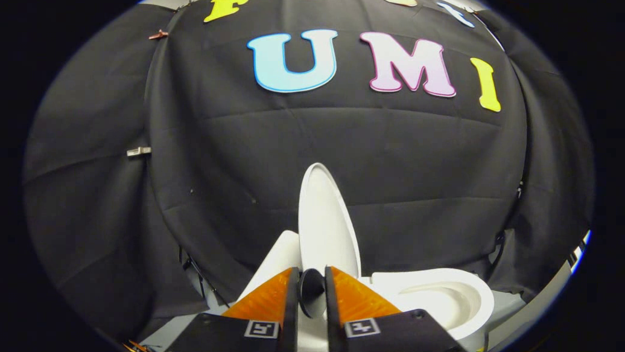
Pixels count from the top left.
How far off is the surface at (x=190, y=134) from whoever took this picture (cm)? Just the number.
17.2
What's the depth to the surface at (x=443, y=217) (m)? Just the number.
0.179
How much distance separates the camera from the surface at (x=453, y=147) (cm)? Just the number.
15.4
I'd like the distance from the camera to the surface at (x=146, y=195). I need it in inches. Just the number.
7.3
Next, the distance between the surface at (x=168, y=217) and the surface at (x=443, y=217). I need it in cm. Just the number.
33.8
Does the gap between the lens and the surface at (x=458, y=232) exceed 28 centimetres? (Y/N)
N.
